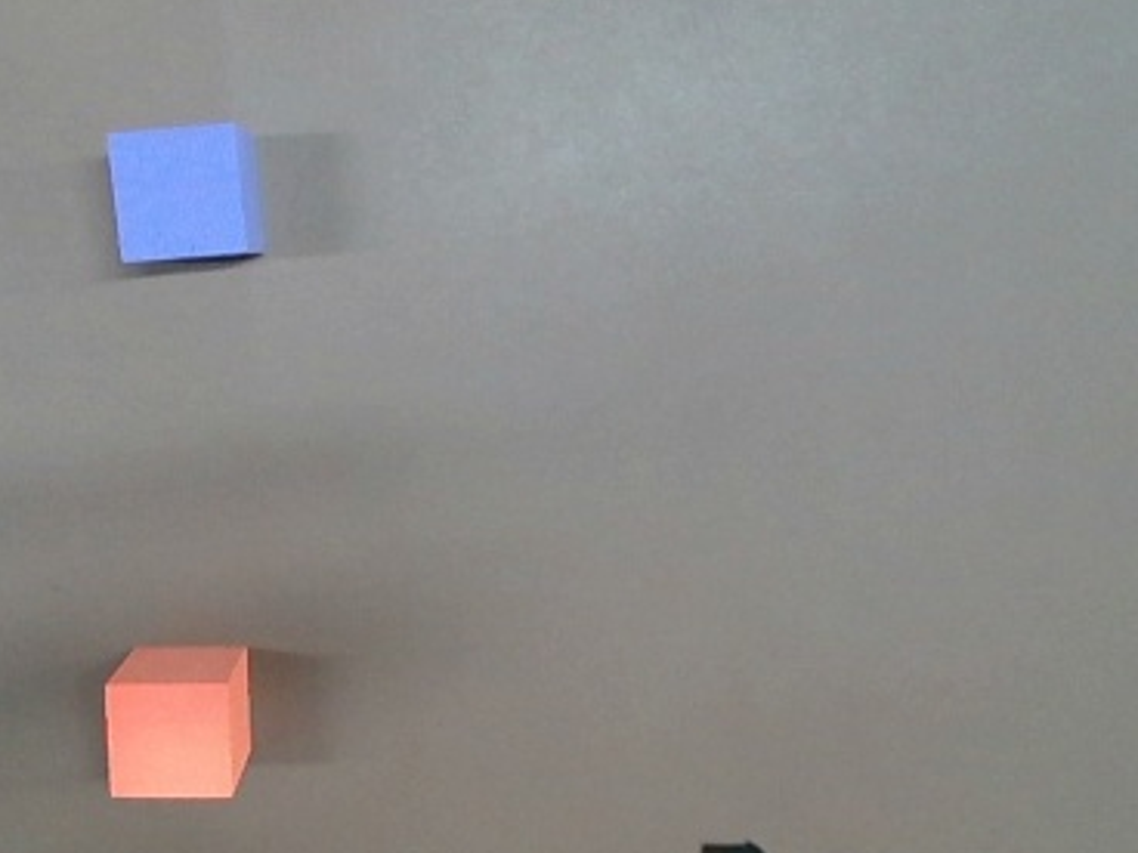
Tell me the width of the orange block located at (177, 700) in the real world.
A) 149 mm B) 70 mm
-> B)
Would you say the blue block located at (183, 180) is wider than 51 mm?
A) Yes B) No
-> A)
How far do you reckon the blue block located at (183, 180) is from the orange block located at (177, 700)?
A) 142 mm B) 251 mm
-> B)
